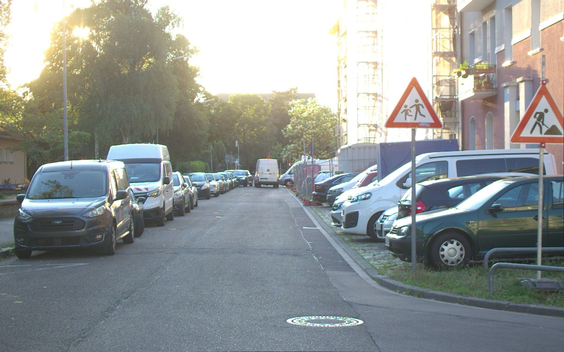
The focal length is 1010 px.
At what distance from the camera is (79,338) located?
939 centimetres

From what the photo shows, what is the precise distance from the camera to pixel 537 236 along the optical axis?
1503 centimetres

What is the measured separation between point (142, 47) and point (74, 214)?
42633 millimetres

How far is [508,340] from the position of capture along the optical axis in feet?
30.5

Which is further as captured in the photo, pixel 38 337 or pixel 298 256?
pixel 298 256

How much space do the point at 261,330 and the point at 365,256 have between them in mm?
9531

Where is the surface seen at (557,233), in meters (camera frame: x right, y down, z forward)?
(4.16, 0.91, 15.06)

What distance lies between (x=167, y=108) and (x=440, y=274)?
49590 millimetres

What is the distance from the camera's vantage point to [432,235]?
15017 mm

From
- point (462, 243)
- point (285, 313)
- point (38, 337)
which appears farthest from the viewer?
point (462, 243)

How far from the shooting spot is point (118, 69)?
59.3 metres

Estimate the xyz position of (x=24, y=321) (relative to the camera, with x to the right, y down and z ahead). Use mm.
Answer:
(-2678, 1557, 10540)

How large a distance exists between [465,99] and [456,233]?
28.4 metres

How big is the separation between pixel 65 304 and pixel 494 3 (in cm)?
2894

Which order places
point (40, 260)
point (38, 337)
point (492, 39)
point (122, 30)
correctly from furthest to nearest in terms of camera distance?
point (122, 30), point (492, 39), point (40, 260), point (38, 337)

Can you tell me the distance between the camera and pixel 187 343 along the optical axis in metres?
8.97

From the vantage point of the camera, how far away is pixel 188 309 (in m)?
11.3

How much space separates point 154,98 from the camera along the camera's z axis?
62969 millimetres

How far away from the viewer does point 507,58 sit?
1493 inches

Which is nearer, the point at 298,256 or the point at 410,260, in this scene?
the point at 410,260

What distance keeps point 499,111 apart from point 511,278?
25315mm

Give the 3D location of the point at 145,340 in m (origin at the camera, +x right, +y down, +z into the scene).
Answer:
(-1.23, 1.53, 9.22)

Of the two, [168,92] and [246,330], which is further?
[168,92]
